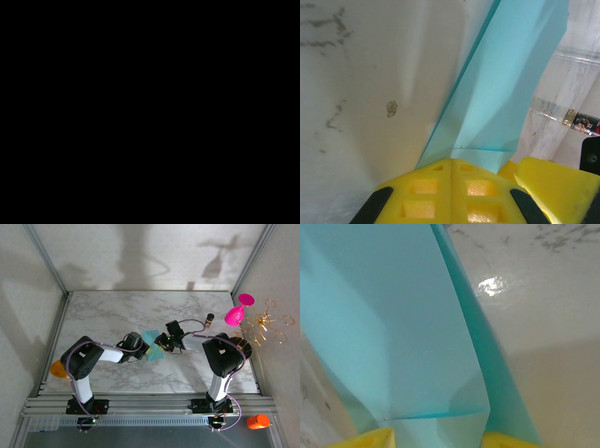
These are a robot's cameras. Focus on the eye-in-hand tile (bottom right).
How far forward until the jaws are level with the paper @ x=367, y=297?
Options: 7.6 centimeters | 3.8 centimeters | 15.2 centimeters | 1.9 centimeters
3.8 centimeters
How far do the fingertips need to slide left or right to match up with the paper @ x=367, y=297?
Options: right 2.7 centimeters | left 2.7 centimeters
left 2.7 centimeters
